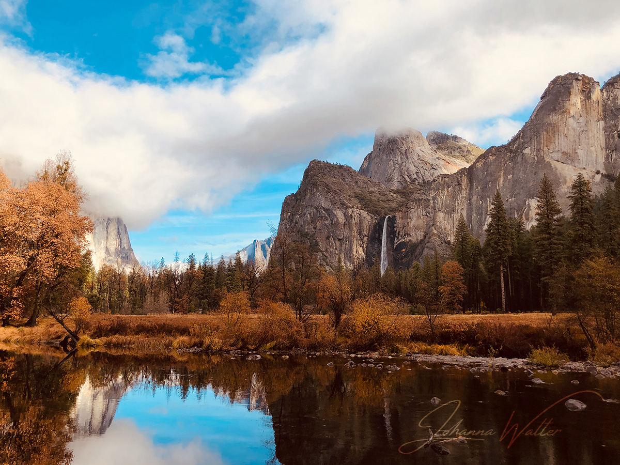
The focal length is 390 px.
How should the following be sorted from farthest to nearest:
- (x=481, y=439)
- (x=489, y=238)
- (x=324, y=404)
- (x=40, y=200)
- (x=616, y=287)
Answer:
(x=489, y=238), (x=40, y=200), (x=616, y=287), (x=324, y=404), (x=481, y=439)

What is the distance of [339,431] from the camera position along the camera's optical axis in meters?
11.4

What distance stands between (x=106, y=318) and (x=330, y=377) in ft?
89.4

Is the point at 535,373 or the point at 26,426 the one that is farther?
the point at 535,373

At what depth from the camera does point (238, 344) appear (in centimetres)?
3191

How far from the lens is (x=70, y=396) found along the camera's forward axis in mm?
15844

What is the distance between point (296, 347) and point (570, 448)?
2343 centimetres

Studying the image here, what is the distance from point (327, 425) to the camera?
12.1 meters

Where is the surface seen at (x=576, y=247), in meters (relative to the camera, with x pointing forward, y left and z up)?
(46.16, -31.40, -1.73)

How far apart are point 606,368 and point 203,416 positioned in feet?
66.9

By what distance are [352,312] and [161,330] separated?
1738 centimetres

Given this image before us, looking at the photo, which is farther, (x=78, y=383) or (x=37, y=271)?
(x=37, y=271)

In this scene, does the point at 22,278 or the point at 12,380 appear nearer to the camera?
the point at 12,380

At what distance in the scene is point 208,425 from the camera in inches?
504

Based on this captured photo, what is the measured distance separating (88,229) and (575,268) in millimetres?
44651

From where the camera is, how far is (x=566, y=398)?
583 inches

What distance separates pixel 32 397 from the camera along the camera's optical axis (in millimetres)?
15156

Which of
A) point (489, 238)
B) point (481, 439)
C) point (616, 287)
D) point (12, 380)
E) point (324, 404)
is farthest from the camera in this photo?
point (489, 238)

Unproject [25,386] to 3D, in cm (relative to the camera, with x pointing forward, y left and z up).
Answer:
(1698, 1231, -668)

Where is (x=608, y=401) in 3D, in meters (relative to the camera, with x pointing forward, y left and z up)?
(14.22, -10.83, -6.11)

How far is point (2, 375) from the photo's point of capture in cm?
1909

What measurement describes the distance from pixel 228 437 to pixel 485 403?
30.0 feet

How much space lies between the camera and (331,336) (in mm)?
31000
